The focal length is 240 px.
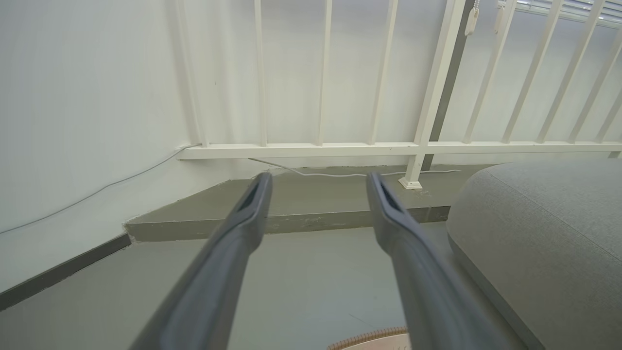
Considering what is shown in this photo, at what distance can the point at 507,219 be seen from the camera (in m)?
0.479

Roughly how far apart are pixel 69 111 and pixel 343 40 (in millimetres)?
806

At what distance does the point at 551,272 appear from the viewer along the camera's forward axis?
1.277 ft

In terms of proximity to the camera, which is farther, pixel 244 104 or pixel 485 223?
pixel 244 104

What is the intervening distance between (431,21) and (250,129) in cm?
78.0

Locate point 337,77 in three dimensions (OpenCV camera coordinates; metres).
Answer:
(0.107, -0.343, 0.903)

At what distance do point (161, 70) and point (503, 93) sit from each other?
1.168 m

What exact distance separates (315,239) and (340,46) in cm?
67.9

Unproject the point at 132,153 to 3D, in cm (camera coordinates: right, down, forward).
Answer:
(-46.8, -3.5, 61.6)

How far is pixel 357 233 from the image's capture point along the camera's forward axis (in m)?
0.783

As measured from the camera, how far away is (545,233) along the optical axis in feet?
1.347

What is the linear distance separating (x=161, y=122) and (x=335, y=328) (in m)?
0.685

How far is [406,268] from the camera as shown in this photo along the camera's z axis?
0.230 ft

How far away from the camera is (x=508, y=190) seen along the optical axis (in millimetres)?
498

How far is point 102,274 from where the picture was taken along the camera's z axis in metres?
0.593

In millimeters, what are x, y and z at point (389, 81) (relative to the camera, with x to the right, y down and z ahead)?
(319, -338, 940)

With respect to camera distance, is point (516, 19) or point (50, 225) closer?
point (50, 225)

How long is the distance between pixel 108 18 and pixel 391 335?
832 mm

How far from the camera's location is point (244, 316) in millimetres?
528

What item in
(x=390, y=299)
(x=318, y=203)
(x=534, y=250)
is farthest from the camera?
(x=318, y=203)

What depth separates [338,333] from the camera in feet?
1.658

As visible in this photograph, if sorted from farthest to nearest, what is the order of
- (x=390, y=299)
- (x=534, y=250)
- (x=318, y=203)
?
1. (x=318, y=203)
2. (x=390, y=299)
3. (x=534, y=250)
